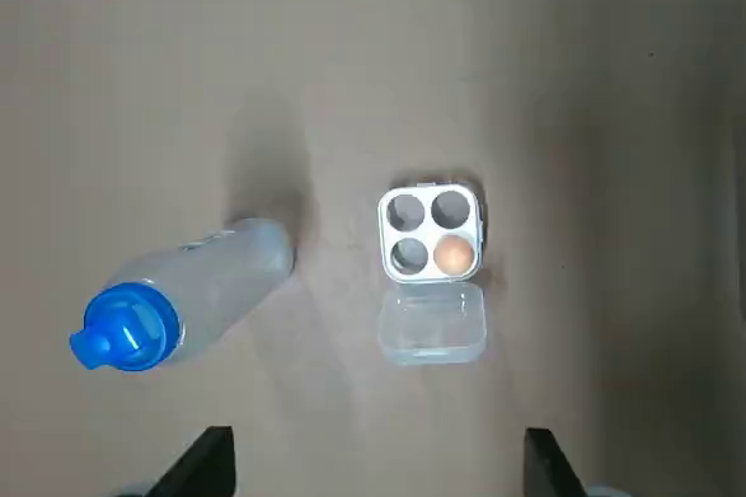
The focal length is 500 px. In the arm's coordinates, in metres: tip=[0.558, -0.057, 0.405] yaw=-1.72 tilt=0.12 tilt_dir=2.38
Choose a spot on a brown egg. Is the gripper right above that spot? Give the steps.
Brown egg: pixel (453, 252)
Going straight down, the gripper lands at: (431, 243)
Offset right in the image ~ 0.022 m
Offset up in the image ~ -0.008 m
Image right, in the arm's axes = (cos(yaw), sin(yaw)) = (cos(-1.72), sin(-1.72)) = (-0.149, -0.989)
Image up, in the arm's axes = (-sin(yaw), cos(yaw)) = (0.989, -0.149)
Move = offset right * image right + offset up * image up = 0.022 * (-0.149, -0.989) + (-0.008) * (0.989, -0.149) = (-0.011, -0.021) m
Goal = tip + move = (0.558, -0.057) + (-0.011, -0.021) = (0.547, -0.078) m
Distance to move = sqrt((-0.011)**2 + (-0.021)**2) = 0.024 m
Lined up (within 0.02 m)? 0.024 >= 0.02, so no
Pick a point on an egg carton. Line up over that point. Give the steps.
Egg carton: pixel (420, 214)
Going straight down, the gripper lands at: (431, 243)
Offset right in the image ~ -0.014 m
Offset up in the image ~ 0.029 m
Image right, in the arm's axes = (cos(yaw), sin(yaw)) = (cos(-1.72), sin(-1.72)) = (-0.149, -0.989)
Image up, in the arm's axes = (-sin(yaw), cos(yaw)) = (0.989, -0.149)
Move = offset right * image right + offset up * image up = -0.014 * (-0.149, -0.989) + 0.029 * (0.989, -0.149) = (0.031, 0.010) m
Goal = tip + move = (0.558, -0.057) + (0.031, 0.010) = (0.589, -0.047) m
Distance to move = sqrt(0.031**2 + 0.010**2) = 0.033 m
Lined up before moving (within 0.02 m)? 0.033 >= 0.02, so no
